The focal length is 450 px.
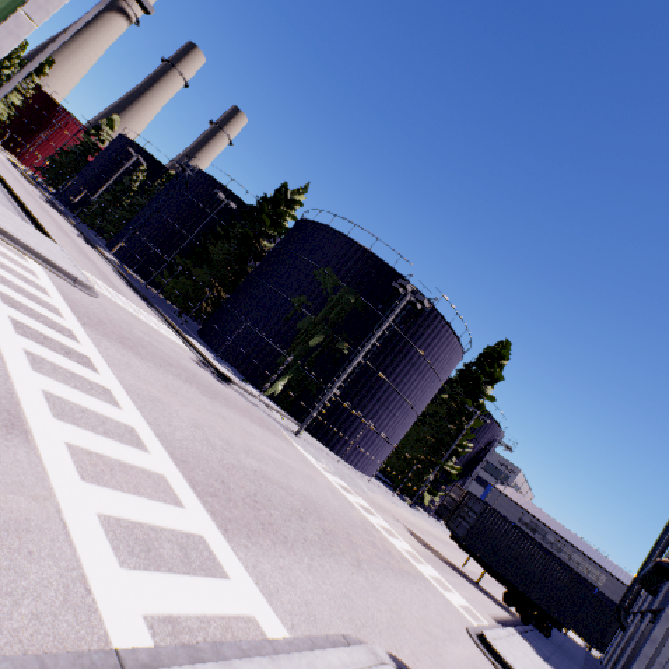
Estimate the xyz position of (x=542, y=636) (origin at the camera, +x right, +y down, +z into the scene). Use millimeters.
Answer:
(11115, 16009, 24204)

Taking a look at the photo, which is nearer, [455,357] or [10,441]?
[10,441]

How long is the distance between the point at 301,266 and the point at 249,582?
1055 inches

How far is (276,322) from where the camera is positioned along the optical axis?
30683mm

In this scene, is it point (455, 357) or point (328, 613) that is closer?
point (328, 613)

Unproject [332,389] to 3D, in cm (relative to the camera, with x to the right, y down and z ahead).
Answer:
(-7, 291, 2424)

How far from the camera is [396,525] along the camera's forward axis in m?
23.0

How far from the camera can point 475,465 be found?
4942cm

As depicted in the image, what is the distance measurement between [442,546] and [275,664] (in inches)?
1144

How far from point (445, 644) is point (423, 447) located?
30.7 meters

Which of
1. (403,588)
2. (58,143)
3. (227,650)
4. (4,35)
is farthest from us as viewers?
(58,143)

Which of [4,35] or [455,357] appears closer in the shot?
[4,35]

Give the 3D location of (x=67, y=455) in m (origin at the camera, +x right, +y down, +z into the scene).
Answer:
(-3.43, 1.54, 5.99)

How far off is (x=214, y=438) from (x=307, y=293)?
1974 centimetres

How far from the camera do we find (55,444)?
19.7ft

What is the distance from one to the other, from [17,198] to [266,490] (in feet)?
82.7

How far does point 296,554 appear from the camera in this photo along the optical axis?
29.1 ft

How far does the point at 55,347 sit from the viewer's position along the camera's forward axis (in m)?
9.22

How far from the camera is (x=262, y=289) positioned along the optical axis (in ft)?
107

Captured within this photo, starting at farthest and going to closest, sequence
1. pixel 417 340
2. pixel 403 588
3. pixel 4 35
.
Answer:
pixel 417 340 → pixel 4 35 → pixel 403 588

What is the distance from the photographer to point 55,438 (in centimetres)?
613

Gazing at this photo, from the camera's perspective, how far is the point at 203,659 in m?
4.40

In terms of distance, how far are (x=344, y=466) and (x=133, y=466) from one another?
22.4 meters
